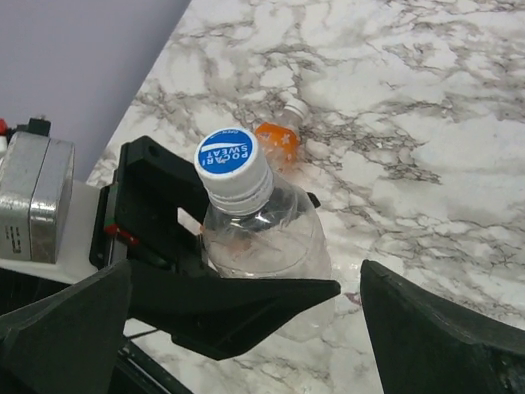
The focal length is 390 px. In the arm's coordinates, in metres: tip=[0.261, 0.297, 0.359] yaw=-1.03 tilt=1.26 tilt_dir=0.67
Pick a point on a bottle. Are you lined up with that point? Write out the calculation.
Bottle: at (261, 225)
Spot straight below the gripper: (306, 303)
Offset right in the picture ≈ -0.005 m
Offset up in the picture ≈ 0.030 m
Picture right, in the arm's axes = (cos(yaw), sin(yaw)) = (cos(-1.03), sin(-1.03)) = (0.515, -0.857)
Picture up, in the arm's axes = (-sin(yaw), cos(yaw)) = (0.857, 0.515)
Move = offset right · picture right + offset up · picture up = -0.005 · (0.515, -0.857) + 0.030 · (0.857, 0.515) = (0.023, 0.020) m
New position = tip + move = (0.261, 0.297) + (0.023, 0.020) = (0.284, 0.317) m
Length of the move = √(0.023² + 0.020²) = 0.030 m
Lined up (within 0.02 m)? 0.030 ≥ 0.02, so no
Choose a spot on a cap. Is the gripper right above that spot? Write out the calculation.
Cap: at (230, 162)
Spot straight below the gripper: (306, 303)
Offset right in the picture ≈ -0.004 m
Offset up in the picture ≈ 0.046 m
Picture right, in the arm's axes = (cos(yaw), sin(yaw)) = (cos(-1.03), sin(-1.03)) = (0.515, -0.857)
Picture up, in the arm's axes = (-sin(yaw), cos(yaw)) = (0.857, 0.515)
Move = offset right · picture right + offset up · picture up = -0.004 · (0.515, -0.857) + 0.046 · (0.857, 0.515) = (0.037, 0.027) m
New position = tip + move = (0.261, 0.297) + (0.037, 0.027) = (0.298, 0.324) m
Length of the move = √(0.037² + 0.027²) = 0.046 m
Lined up (within 0.02 m)? 0.046 ≥ 0.02, so no
